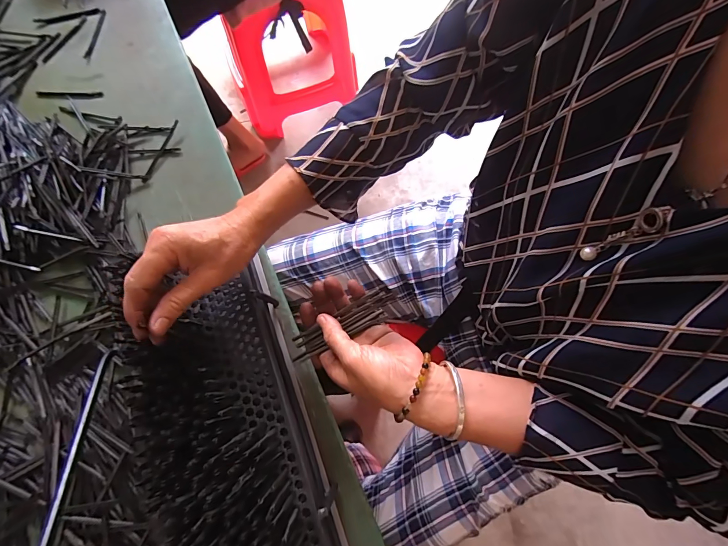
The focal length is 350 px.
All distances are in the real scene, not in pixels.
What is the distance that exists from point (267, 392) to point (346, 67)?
110.0cm

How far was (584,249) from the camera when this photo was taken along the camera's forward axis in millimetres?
248

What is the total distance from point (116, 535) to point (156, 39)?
2.352 feet

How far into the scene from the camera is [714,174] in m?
0.183

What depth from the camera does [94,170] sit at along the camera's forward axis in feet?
1.569

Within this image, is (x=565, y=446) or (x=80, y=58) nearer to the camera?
(x=565, y=446)

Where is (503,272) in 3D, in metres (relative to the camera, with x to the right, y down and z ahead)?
(0.137, -0.001, 0.343)

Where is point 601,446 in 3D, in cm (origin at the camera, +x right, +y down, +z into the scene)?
(18.4, 13.4, 27.0)

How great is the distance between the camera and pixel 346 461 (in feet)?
1.303

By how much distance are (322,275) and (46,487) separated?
1.319 ft

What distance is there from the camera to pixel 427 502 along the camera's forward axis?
458 millimetres

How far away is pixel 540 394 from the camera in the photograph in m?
0.295

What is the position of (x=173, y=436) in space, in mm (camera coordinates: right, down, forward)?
(-162, 139, 296)

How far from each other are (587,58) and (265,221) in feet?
0.859

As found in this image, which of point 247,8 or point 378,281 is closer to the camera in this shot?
point 378,281

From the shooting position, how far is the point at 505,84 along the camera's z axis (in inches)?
11.68

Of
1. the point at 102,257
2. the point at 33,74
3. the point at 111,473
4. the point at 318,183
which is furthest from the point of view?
the point at 33,74

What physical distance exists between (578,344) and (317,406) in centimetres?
28.9

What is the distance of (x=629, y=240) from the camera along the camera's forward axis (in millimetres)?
223

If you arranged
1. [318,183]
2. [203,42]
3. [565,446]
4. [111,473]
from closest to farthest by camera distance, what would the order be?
[565,446] → [318,183] → [111,473] → [203,42]

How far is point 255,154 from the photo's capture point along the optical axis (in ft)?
3.859

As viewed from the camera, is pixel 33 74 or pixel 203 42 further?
pixel 203 42

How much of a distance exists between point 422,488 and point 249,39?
106.9 cm
